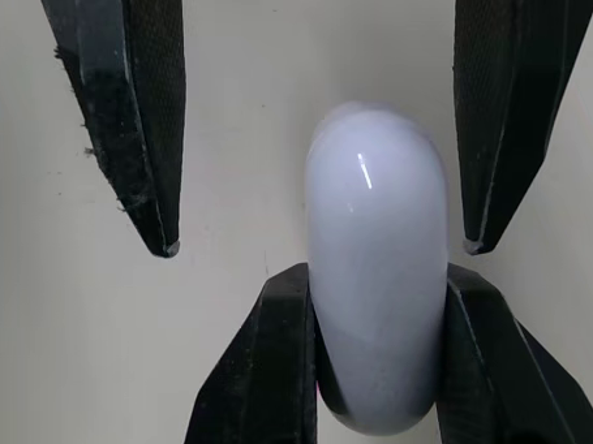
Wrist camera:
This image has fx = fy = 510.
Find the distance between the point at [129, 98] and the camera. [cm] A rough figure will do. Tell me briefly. Looking through the camera, the point at [129, 98] is about 7 cm away.
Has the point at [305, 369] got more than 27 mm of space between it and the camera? Yes.
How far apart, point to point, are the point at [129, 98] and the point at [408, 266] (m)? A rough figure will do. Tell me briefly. Taking depth into account, the point at [129, 98] and the point at [408, 266] are 0.04 m apart.
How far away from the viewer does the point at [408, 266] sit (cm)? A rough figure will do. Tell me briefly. Relative to the camera, the point at [408, 266] sits at a depth of 7 cm.
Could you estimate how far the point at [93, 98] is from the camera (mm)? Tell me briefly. The point at [93, 98] sits 67 mm from the camera.
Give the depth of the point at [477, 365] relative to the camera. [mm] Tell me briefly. Seen from the camera, the point at [477, 365] lies at a depth of 63 mm.
